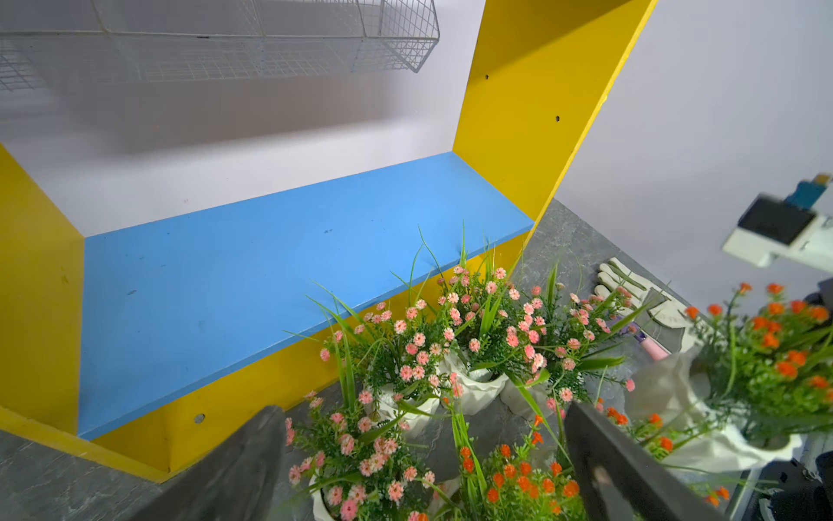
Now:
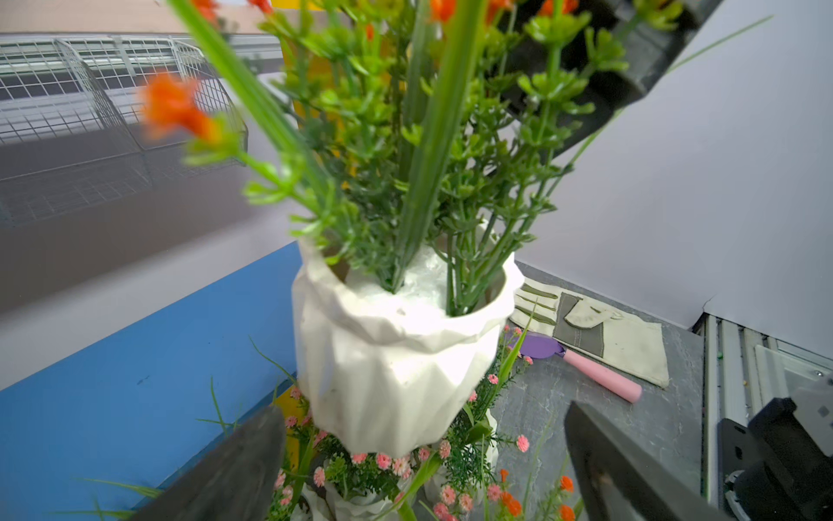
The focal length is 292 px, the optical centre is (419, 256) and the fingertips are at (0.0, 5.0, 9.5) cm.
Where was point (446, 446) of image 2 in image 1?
[570, 362]
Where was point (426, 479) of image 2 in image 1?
[543, 379]
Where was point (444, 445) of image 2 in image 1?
[563, 361]
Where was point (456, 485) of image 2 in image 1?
[573, 391]
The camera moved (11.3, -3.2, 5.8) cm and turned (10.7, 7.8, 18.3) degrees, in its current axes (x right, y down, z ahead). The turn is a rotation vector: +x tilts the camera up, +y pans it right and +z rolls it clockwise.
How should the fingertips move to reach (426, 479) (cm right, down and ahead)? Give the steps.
Same point in image 1: (543, 379)
Lens distortion: small
Corrected for the turn = (543, 379) rotated by (-10.7, -7.8, -18.3) degrees = (549, 397)
Shift in x = 549 - 426 = 123 px
Pixels from centre = 549 - 419 = 130 px
Depth = (focal length · move right - pixels from centre · move ahead) / shift = (292 · 11.3 - 130 · 5.8) / 123 = (3299.6 - 754) / 123 = 2545.6 / 123 = 20.7 cm
Right of the camera ≈ 0.5 cm
Down from the camera ≈ 14.8 cm
From the fingertips = (right, down, depth) - fingertips = (0.5, 14.8, 20.7) - (0.0, 5.0, 9.5) = (0.5, 9.8, 11.2) cm
Would closing now pinch that exact spot? no
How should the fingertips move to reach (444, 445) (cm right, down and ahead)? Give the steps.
Same point in image 1: (563, 361)
Lens distortion: small
Corrected for the turn = (563, 361) rotated by (-10.7, -7.8, -18.3) degrees = (559, 371)
Shift in x = 559 - 444 = 115 px
Pixels from centre = 559 - 419 = 140 px
Depth = (focal length · move right - pixels from centre · move ahead) / shift = (292 · 11.3 - 140 · 5.8) / 115 = (3299.6 - 812) / 115 = 2487.6 / 115 = 21.6 cm
Right of the camera ≈ 1.8 cm
Down from the camera ≈ 13.0 cm
From the fingertips = (right, down, depth) - fingertips = (1.8, 13.0, 21.6) - (0.0, 5.0, 9.5) = (1.8, 8.0, 12.1) cm
Would closing now pinch that exact spot? no
